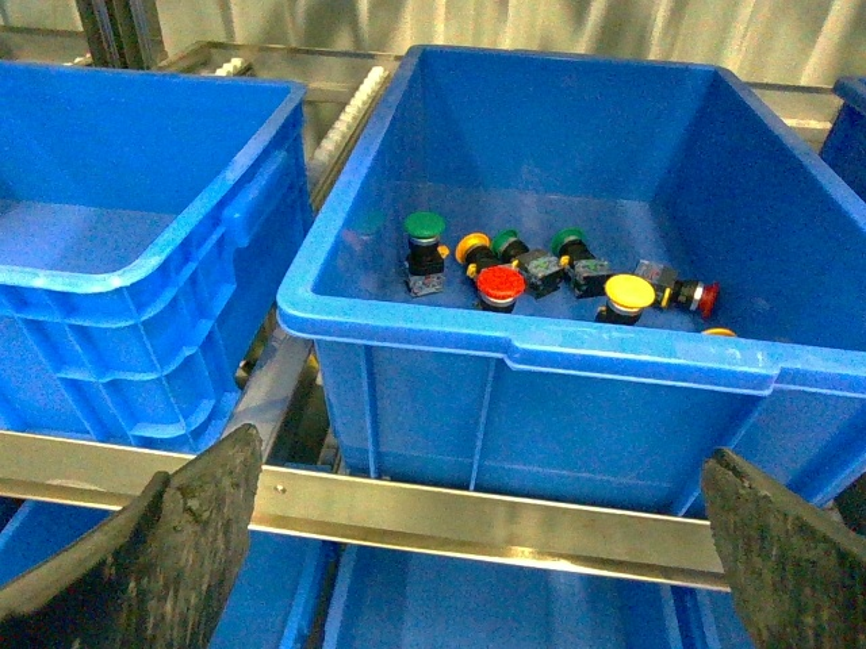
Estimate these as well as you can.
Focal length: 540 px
Q: If you want to line up with the red button at column 501, row 283, is it a left or a right move?
A: right
Q: If the end effector travels 0.06m straight along where it's pointed, does it stop short of the metal roller track at column 430, row 507? Yes or no?
A: Yes
Q: Before approaching the metal roller track at column 430, row 507, how far must I move horizontally and vertically to be lined up? Give it in m. Positive means right and up.
A: -0.010, -0.191
Q: In this image, is the blue bin at column 127, row 318 less than 0.6m from the tips of the fingers? Yes or no?
A: Yes
Q: Forward gap along the tool axis between gripper tips and the red button at column 501, row 283? Give it in m.
A: 0.379
Q: fingertips—the yellow button at column 629, row 291 distance? Give it in m.
A: 0.421
